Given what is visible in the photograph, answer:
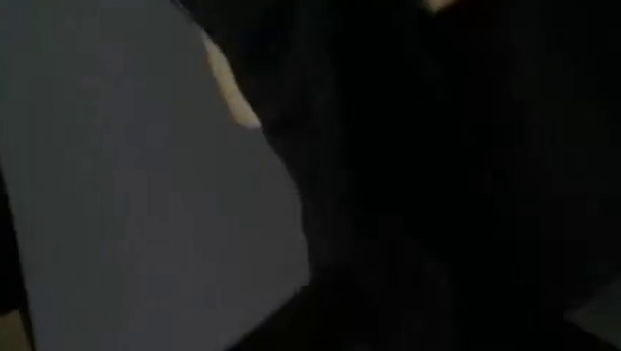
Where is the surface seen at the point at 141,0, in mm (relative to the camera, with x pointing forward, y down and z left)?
(160, -56, 54)

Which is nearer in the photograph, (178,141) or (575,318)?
(575,318)

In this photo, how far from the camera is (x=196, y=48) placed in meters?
0.151

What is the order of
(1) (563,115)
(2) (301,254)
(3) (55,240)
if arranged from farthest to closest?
(3) (55,240)
(2) (301,254)
(1) (563,115)

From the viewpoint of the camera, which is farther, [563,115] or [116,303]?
[116,303]

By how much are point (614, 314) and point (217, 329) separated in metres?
0.116

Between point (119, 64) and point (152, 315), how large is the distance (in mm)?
87

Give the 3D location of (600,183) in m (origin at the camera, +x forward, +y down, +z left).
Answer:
(0.095, 0.002, -0.062)

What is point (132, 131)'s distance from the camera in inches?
6.58

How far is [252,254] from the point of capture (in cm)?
14.7

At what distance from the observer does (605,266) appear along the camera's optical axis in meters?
0.096

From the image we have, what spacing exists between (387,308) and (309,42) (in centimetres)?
5.8

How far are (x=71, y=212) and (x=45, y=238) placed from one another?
0.021 m

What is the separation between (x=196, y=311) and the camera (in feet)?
0.525

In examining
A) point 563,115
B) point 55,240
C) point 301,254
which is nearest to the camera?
point 563,115

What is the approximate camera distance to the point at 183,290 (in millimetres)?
162

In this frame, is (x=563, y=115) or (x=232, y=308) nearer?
(x=563, y=115)

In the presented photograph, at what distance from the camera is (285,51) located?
0.339ft

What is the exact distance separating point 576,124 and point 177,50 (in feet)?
0.387

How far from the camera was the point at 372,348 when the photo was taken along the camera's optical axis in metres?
0.099

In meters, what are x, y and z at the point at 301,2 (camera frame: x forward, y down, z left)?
(0.098, -0.035, 0.002)

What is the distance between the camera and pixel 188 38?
0.497 ft

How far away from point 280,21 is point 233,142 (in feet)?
0.172
